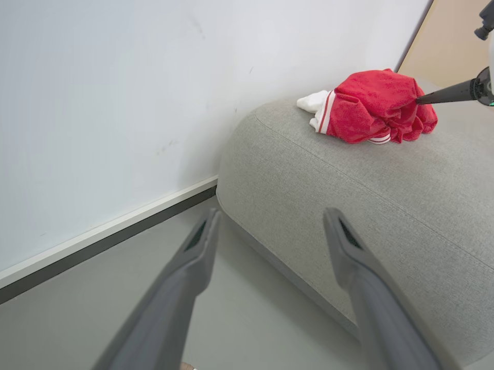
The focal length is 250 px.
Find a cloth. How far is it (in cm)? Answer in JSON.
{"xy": [370, 111], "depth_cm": 37.2}
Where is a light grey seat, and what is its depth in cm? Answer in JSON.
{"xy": [431, 197], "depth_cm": 35.7}
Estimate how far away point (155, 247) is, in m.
0.575
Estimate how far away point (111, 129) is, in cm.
40.7
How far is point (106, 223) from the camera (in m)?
0.507
